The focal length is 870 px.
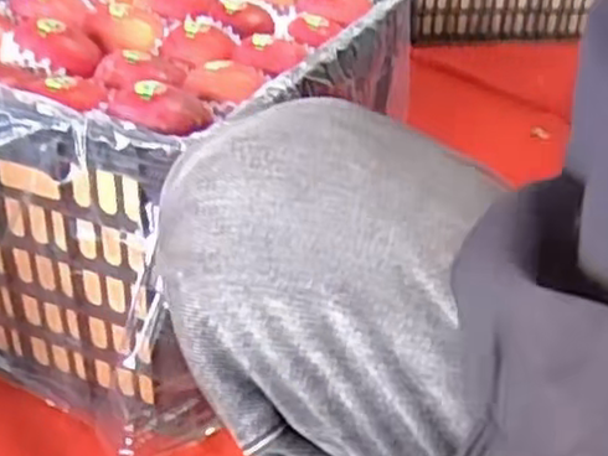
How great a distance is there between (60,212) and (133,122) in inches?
4.38

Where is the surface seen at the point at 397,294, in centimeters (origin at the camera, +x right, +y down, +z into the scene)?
(3.3, 2.3, 30.4)

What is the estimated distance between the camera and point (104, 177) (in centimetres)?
66.1

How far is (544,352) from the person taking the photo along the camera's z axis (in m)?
0.24

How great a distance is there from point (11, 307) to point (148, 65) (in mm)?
252

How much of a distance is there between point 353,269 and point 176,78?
54.0cm

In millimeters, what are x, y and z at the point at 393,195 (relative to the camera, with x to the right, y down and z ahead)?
(32, -12, 311)

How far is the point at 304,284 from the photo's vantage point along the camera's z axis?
30.1cm

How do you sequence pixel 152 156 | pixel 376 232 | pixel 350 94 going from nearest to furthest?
1. pixel 376 232
2. pixel 152 156
3. pixel 350 94

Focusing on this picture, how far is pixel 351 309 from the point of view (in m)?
0.30

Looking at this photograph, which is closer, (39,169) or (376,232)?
(376,232)

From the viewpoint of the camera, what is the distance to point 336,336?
30.7 cm

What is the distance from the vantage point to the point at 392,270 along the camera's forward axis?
0.995ft

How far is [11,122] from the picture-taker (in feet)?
2.14

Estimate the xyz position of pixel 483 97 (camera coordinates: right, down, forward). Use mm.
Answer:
(314, -227, 1524)

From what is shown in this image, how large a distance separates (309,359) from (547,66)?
1.38m

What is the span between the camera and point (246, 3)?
941 mm

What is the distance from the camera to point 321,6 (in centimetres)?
94.7

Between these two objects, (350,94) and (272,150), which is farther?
(350,94)

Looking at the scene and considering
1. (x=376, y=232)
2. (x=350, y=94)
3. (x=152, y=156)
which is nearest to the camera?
(x=376, y=232)

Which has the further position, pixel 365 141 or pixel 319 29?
pixel 319 29

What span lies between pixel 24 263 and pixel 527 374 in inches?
23.45

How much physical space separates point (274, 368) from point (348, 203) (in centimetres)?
6.7
